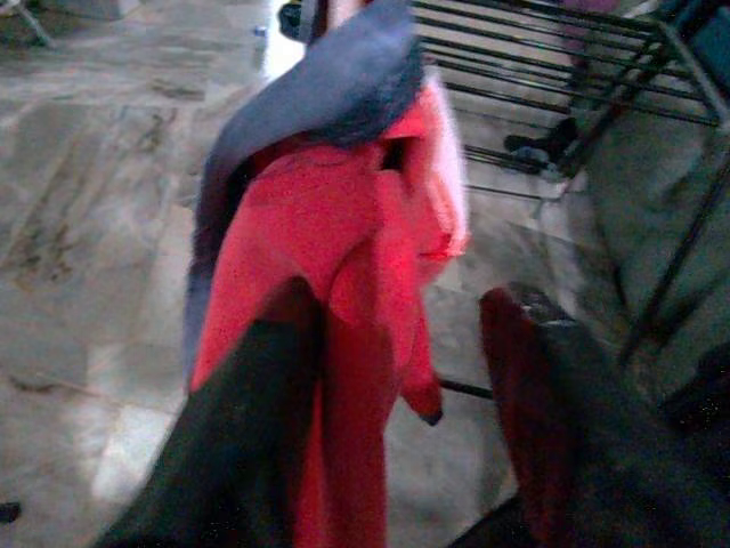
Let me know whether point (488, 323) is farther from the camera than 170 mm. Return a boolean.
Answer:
false
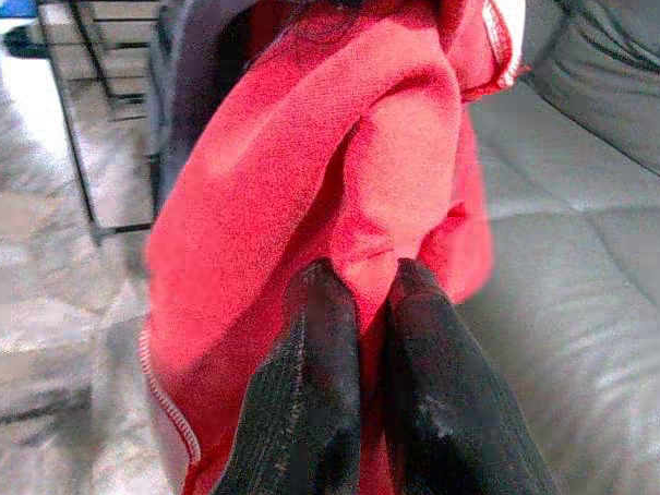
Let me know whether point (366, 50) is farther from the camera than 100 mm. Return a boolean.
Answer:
false
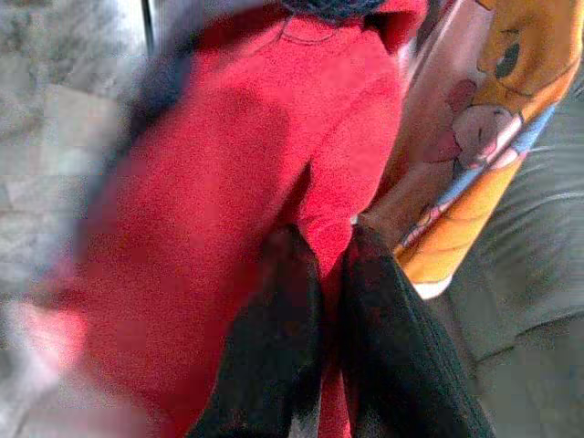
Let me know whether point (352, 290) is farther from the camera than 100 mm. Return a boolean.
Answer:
false
